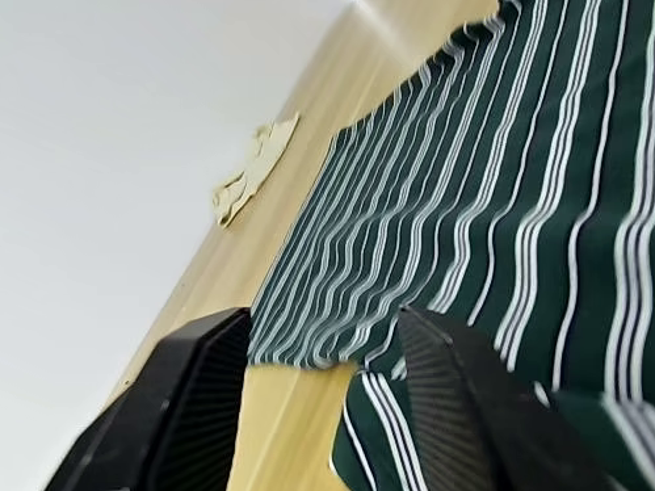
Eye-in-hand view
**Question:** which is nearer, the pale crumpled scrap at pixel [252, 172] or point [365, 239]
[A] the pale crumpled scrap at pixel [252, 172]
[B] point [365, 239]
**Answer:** B

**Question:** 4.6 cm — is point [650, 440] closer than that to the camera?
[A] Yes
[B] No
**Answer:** B

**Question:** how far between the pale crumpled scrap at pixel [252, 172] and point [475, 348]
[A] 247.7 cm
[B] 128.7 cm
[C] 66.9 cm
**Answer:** C

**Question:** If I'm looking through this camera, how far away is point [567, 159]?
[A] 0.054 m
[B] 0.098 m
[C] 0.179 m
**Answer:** C

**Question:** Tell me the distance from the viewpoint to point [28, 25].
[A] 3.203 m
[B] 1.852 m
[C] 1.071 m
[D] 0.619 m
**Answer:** D

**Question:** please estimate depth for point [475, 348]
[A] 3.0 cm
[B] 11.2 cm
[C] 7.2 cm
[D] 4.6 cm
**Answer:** C

